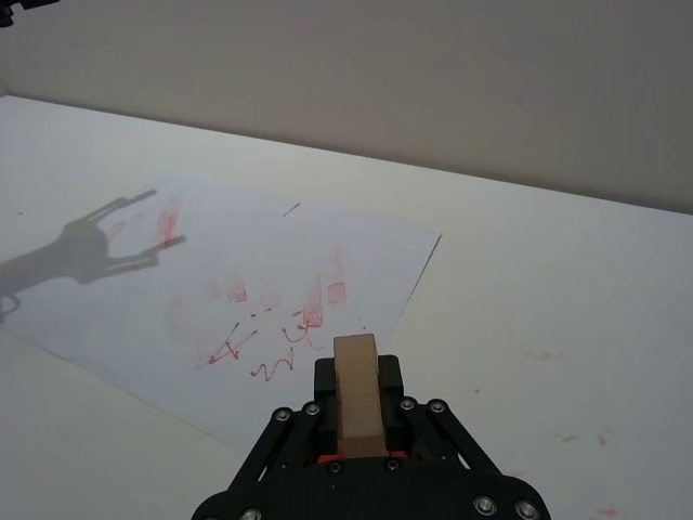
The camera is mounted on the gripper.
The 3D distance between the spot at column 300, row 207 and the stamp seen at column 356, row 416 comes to 26.2 centimeters.
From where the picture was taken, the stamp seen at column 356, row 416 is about 15.0 centimeters away.
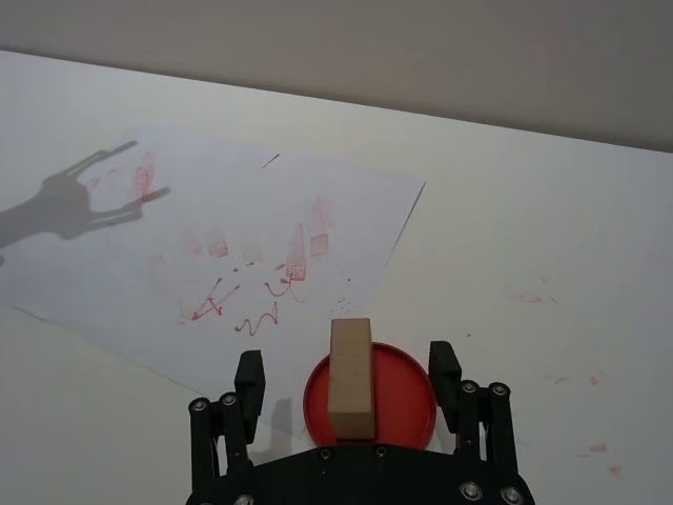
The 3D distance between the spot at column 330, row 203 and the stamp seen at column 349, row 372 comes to 17.2 centimeters.
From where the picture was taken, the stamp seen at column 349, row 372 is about 17.7 centimeters away.
